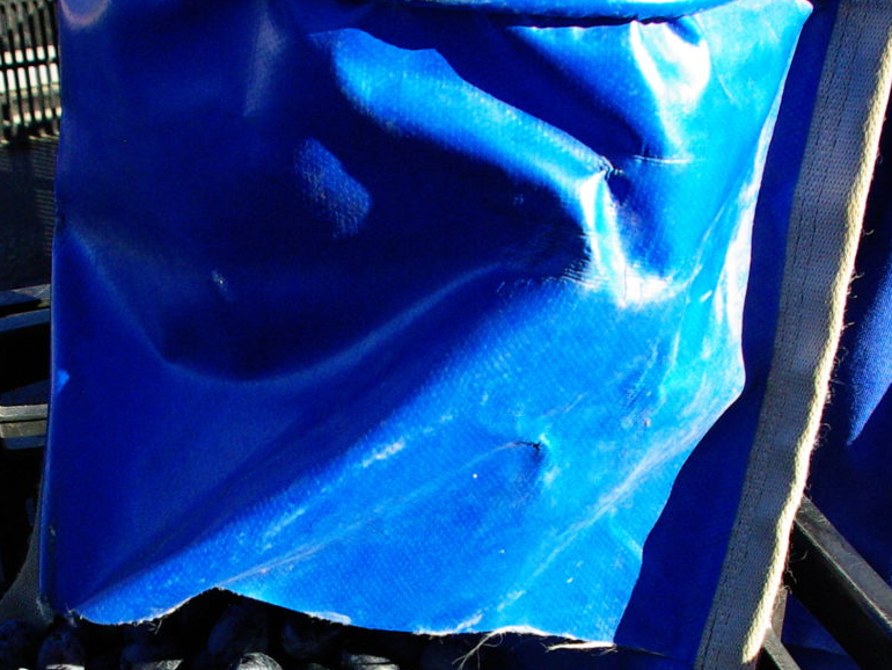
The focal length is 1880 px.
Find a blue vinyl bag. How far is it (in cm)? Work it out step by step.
Location: (407, 290)
Opposite edges: (58, 190), (741, 390)
Span in the image = √((741 - 58)² + (390 - 190)²) = 712 px
True span ≈ 23.7 cm
Distance = focal length · true span / span in the image = 1880 · 23.7 / 712 = 62.6 cm
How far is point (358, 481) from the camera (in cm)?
63.5
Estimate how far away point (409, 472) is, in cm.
63.3
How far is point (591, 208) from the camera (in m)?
0.588
